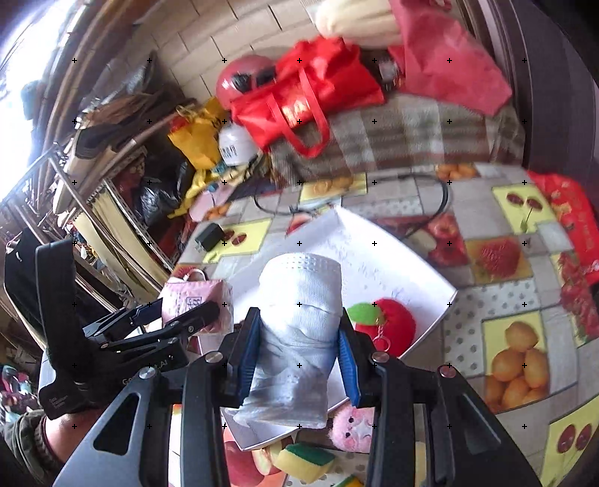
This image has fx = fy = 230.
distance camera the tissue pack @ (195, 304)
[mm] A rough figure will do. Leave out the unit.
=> 188
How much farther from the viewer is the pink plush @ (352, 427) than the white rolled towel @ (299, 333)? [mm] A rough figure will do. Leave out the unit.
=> 69
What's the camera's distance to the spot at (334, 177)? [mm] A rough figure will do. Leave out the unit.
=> 521
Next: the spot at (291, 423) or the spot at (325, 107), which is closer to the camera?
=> spot at (291, 423)
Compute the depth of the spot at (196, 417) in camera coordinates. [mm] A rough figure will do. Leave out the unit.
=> 45
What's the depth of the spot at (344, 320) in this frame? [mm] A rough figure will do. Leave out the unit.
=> 109
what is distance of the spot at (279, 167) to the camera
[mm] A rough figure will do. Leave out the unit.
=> 662
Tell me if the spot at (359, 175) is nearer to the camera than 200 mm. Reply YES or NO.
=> NO
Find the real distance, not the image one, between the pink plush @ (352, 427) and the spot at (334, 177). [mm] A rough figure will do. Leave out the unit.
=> 493
